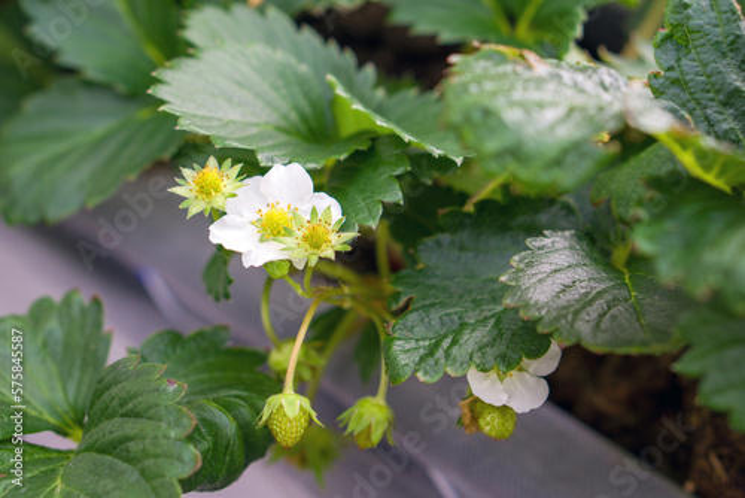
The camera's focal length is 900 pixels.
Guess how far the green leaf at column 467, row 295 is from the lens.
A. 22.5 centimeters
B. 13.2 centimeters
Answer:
A
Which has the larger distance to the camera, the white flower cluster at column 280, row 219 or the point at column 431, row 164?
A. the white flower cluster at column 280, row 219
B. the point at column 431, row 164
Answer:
B
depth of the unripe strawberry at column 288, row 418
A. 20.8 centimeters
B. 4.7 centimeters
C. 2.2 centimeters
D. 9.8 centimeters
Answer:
A
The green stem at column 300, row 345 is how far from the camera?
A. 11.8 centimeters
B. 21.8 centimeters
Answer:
B
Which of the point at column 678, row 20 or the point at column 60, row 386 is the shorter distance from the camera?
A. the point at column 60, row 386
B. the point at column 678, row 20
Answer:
B
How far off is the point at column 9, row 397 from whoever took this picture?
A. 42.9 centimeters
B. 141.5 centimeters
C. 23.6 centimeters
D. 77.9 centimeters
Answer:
C
